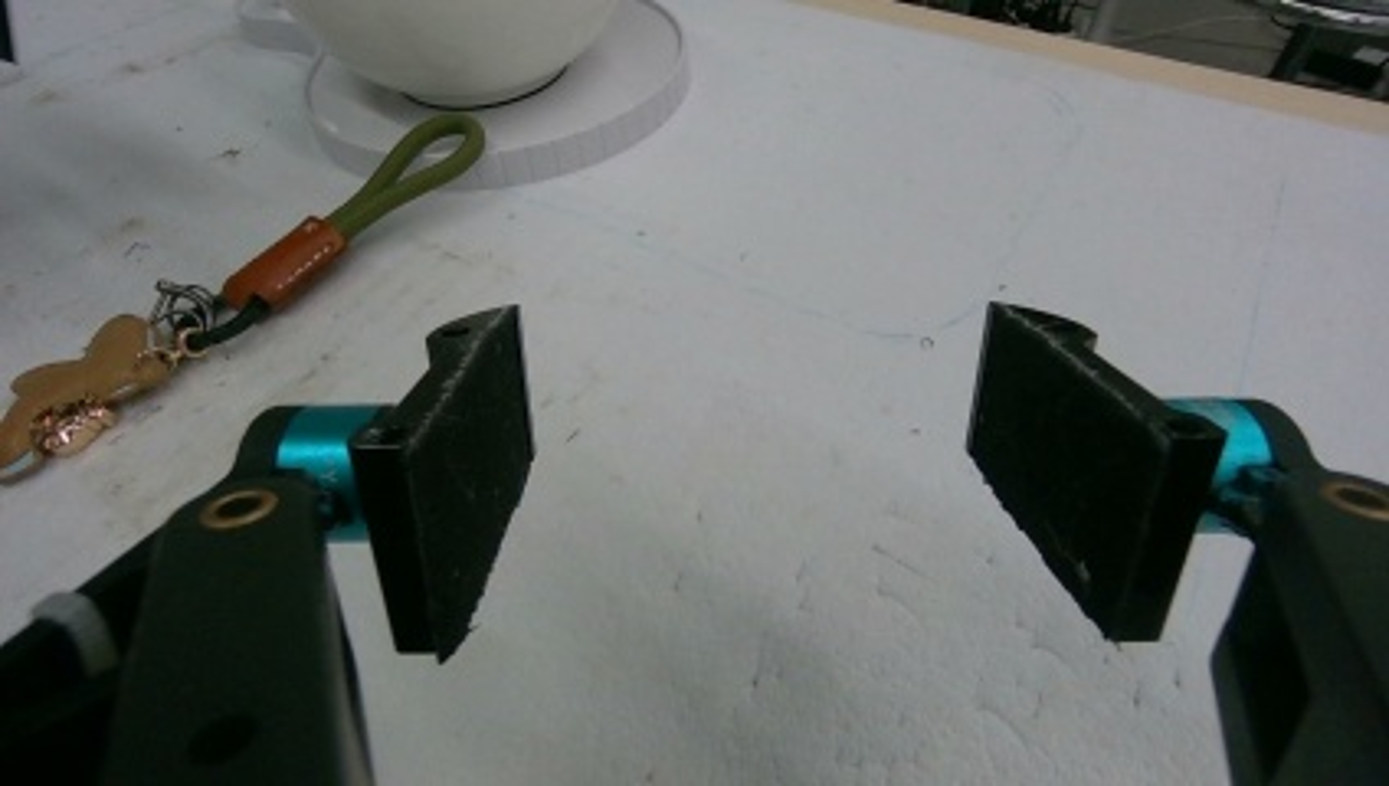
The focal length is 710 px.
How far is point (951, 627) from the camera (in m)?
0.155
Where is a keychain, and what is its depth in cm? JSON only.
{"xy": [70, 394], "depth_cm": 20.0}
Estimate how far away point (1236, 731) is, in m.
0.069
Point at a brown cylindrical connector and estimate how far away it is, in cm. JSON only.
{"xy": [293, 263], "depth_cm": 22.6}
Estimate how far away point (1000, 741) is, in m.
0.139
